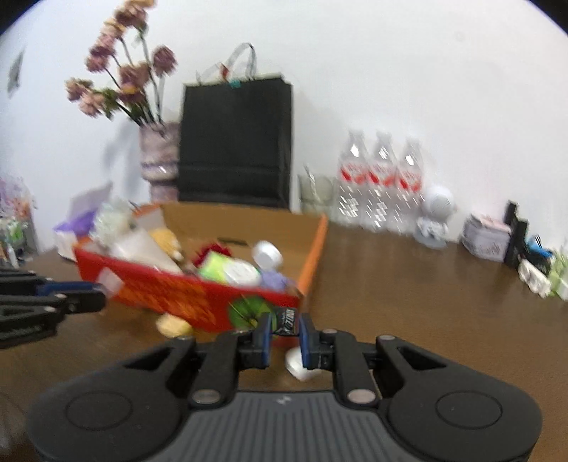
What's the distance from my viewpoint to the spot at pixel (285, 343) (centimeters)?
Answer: 25.3 centimeters
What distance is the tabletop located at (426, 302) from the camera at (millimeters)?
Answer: 332 millimeters
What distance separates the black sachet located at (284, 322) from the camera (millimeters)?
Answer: 136 millimeters
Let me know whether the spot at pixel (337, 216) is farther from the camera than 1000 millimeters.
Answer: no
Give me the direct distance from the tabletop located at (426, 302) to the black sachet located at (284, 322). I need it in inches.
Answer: 11.1 inches
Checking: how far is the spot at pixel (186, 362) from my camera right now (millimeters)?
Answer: 76 millimeters
